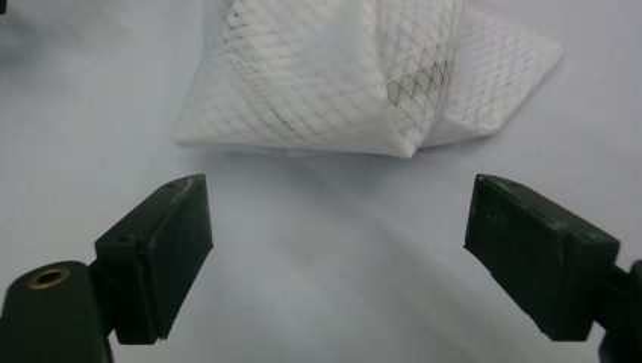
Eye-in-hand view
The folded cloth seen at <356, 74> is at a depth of 11.7 cm.
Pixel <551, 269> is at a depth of 6.8 cm.
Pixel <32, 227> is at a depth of 16.8 cm.
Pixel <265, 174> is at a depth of 16.7 cm.
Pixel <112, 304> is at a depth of 6.6 cm.
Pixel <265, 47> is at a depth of 13.8 cm.
